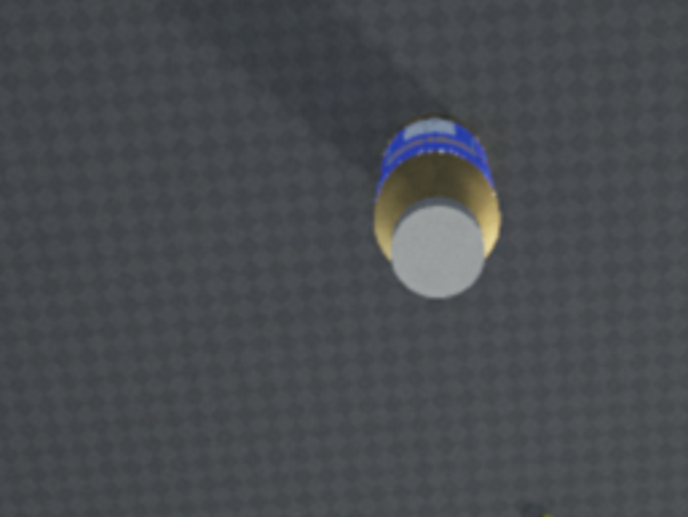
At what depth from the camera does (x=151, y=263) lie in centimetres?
52.9

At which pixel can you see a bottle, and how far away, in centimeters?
(435, 204), 37.0 centimeters

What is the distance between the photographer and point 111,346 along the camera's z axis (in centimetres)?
54.1

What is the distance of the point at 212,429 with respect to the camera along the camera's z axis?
549 millimetres

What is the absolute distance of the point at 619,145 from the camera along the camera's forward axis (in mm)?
500

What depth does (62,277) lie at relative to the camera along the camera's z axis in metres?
0.533

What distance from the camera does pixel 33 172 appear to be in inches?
20.52
